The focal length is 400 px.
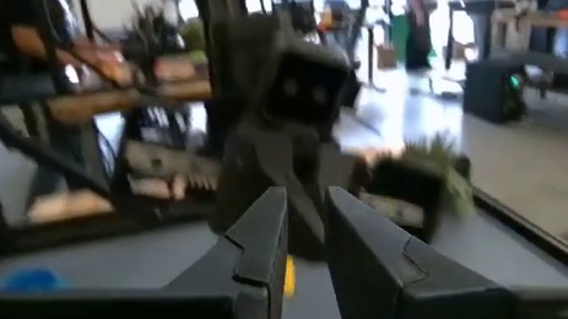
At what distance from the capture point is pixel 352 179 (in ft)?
0.685

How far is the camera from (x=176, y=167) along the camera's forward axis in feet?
0.683

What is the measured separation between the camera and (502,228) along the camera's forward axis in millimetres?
576

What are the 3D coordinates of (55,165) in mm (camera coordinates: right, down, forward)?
(-334, 8, 573)

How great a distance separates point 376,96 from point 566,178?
2.248 metres

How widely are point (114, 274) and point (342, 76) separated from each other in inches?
18.25

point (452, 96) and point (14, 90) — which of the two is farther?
point (452, 96)

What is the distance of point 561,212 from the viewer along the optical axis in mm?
2064

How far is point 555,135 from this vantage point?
3.006 metres

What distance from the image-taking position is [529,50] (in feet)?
11.070

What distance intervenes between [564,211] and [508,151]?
81.4 centimetres

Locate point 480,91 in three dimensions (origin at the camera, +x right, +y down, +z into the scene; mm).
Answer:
(1678, -585, 3410)

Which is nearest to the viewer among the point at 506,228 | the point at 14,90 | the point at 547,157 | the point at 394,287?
the point at 394,287

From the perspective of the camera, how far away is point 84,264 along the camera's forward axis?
1.877 ft

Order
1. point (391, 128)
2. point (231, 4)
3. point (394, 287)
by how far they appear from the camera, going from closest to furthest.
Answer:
point (394, 287)
point (231, 4)
point (391, 128)

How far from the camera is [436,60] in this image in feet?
14.215

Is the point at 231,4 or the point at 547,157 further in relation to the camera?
the point at 547,157

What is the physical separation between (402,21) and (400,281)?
484.5 cm

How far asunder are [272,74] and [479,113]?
365.9 centimetres

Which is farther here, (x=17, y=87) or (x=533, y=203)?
(x=533, y=203)

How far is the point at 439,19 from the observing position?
4194 mm

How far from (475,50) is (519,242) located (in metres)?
3.711

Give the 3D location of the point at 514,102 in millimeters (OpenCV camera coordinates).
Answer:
(1879, -467, 3254)
